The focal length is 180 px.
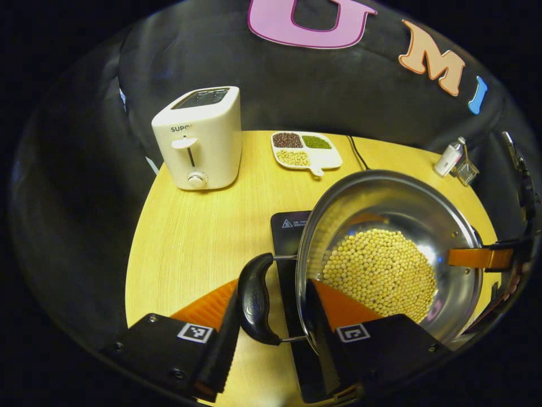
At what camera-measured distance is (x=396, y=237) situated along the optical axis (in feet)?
0.655

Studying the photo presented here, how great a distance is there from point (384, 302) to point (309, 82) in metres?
0.485

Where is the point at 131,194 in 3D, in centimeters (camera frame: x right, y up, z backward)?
(-40.5, 3.1, -40.8)

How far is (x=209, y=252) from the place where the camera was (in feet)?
0.777

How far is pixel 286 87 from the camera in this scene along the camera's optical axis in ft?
1.112

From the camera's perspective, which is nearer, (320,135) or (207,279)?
(207,279)

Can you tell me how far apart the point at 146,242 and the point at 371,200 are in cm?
33.2

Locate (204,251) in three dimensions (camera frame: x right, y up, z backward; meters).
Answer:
(-0.096, -0.077, -0.236)

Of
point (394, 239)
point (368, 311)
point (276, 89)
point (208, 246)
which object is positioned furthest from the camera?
point (276, 89)

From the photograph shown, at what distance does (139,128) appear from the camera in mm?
361

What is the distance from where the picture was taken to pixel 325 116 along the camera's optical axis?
1.370ft

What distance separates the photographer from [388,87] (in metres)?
0.308

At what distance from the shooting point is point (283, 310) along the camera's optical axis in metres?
0.175

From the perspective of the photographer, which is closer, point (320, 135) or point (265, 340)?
point (265, 340)

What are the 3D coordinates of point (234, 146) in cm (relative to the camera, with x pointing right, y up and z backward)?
(-6.0, 10.6, -27.6)

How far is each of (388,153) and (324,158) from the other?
25.8cm

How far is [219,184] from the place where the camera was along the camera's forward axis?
0.973 ft

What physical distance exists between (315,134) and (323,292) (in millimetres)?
429

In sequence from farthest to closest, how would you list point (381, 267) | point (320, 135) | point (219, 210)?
point (320, 135), point (219, 210), point (381, 267)

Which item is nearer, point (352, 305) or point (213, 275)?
point (352, 305)

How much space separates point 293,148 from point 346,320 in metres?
0.371

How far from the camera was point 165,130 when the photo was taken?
198 mm

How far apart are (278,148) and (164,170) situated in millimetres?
256
